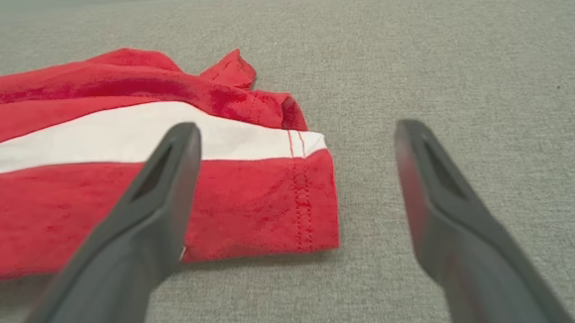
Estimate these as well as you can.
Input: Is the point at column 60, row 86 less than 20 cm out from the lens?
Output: No
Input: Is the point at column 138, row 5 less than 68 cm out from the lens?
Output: Yes
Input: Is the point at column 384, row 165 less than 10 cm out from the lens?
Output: No
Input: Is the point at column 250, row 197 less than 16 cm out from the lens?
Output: No
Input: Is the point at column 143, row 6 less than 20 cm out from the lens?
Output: No
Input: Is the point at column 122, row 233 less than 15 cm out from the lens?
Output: Yes
